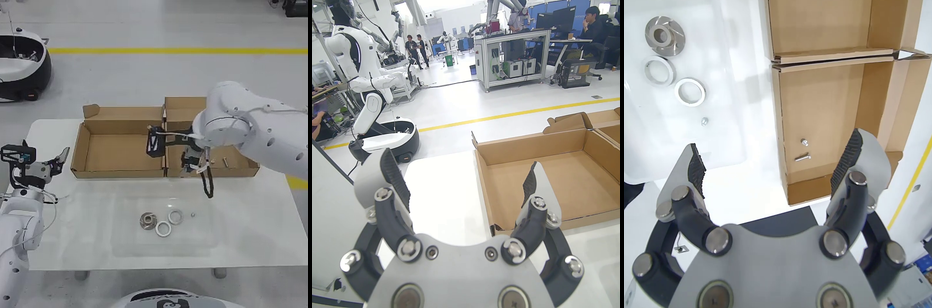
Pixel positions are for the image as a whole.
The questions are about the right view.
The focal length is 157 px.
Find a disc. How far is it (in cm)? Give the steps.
Pixel: (664, 37)
Edges: (665, 16), (665, 56)
Span in the image = 56 - 16 = 40 px
Real span ≈ 5.6 cm
Distance from the camera = focal length · real span / span in the image = 157 · 5.6 / 40 = 22.0 cm
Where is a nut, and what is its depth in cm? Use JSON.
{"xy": [703, 120], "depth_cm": 30.8}
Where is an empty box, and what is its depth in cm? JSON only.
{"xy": [817, 9], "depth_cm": 25.9}
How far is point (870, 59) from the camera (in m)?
0.256
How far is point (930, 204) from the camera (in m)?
2.318
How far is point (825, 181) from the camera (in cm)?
43.7
